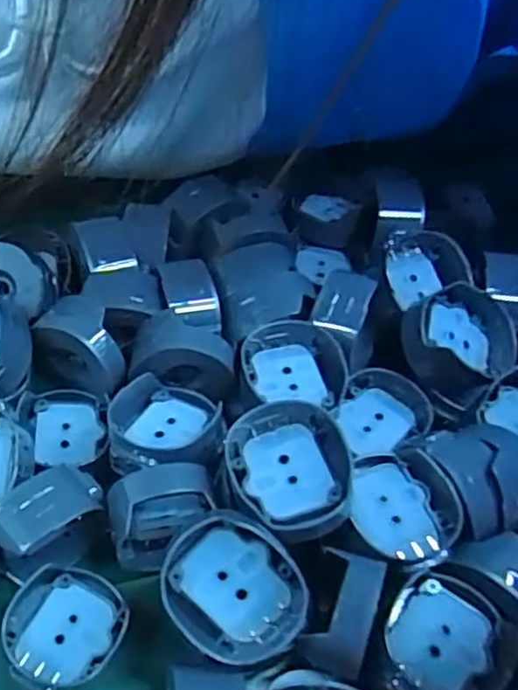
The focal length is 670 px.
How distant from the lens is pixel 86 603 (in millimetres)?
140

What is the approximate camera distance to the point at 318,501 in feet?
0.455

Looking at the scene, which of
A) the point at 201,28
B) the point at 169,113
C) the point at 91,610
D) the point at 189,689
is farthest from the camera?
the point at 169,113

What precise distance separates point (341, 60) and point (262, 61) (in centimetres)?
2.0

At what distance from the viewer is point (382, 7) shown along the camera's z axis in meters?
0.173

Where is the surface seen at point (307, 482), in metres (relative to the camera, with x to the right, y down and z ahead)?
(0.010, 0.030, 0.142)

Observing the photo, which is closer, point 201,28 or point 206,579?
point 206,579

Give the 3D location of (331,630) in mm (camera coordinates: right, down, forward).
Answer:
(14, 56, 128)

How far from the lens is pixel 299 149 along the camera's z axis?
22.4cm

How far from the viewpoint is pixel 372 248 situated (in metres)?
0.216

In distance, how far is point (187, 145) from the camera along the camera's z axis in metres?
0.212

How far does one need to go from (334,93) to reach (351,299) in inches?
2.23

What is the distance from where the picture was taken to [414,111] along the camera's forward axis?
0.208 meters

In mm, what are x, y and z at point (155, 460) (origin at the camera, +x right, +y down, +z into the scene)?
(-23, 27, 147)

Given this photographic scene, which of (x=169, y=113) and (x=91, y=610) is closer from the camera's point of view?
(x=91, y=610)

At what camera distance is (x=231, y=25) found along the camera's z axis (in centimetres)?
17.7

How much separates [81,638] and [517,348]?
5.30 inches

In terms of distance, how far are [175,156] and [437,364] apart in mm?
101

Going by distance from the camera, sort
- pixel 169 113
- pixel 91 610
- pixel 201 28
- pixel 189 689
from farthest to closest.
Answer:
1. pixel 169 113
2. pixel 201 28
3. pixel 91 610
4. pixel 189 689

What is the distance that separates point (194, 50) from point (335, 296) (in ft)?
0.235

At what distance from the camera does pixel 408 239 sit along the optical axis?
0.690ft

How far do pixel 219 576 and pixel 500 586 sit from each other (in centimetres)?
6.0

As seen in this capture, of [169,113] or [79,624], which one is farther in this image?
[169,113]
